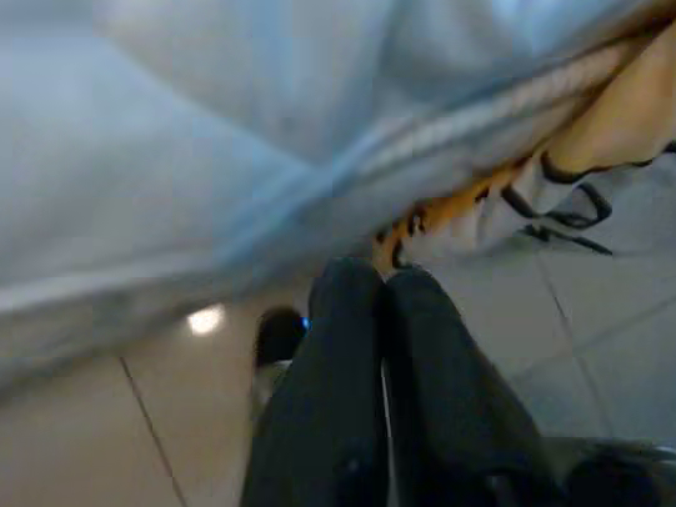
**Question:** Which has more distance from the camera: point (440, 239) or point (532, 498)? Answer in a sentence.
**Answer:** Between point (532, 498) and point (440, 239), the more distant from the lens is point (440, 239).

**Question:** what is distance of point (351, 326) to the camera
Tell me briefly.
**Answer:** Measured from the camera, point (351, 326) is 7.6 cm away.

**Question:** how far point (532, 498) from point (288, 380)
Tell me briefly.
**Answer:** The straight-line distance between point (532, 498) and point (288, 380) is 3.3 cm.

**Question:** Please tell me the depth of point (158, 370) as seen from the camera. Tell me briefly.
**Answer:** Looking through the camera, point (158, 370) is about 57.0 cm away.

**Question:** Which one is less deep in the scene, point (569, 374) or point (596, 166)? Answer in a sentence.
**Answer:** Of point (569, 374) and point (596, 166), the shallower in depth is point (596, 166).

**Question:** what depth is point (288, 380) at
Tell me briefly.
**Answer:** The image puts point (288, 380) at a depth of 6.8 cm.

